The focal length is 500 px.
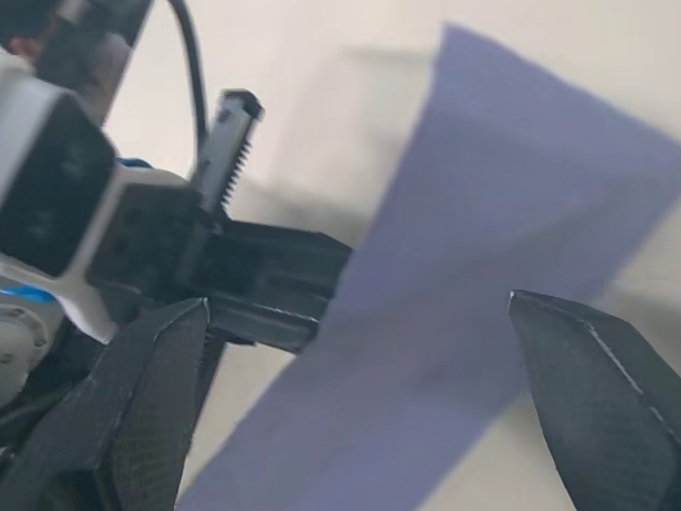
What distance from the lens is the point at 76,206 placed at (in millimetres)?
127

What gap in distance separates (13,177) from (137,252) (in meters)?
0.038

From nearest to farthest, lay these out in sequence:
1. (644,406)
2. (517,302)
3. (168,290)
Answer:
(644,406) < (517,302) < (168,290)

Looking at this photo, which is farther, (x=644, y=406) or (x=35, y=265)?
(x=35, y=265)

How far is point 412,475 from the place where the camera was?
5.37 inches

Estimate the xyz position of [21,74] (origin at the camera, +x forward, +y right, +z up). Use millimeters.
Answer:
(110, -73, 41)

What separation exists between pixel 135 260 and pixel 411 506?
10.3 centimetres

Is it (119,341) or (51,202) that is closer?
(119,341)

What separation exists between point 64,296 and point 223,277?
4.3 centimetres

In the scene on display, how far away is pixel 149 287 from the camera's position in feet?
0.440

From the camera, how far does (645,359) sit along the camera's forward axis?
0.231ft

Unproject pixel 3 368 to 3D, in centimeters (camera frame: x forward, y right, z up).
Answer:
(22.8, -16.0, -5.3)

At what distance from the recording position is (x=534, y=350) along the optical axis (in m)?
0.093

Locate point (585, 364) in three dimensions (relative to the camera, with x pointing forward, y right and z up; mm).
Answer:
(76, 37, -16)

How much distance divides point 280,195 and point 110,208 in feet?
0.407

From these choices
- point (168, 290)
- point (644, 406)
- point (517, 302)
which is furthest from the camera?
point (168, 290)

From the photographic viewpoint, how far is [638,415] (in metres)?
0.066

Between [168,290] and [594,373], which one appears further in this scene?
[168,290]

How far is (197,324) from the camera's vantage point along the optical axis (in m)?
0.094

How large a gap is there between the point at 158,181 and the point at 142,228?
0.020 m

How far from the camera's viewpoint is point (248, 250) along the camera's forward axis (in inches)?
5.57

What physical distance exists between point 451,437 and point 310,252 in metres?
0.061

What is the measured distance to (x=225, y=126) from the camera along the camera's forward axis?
16.3cm
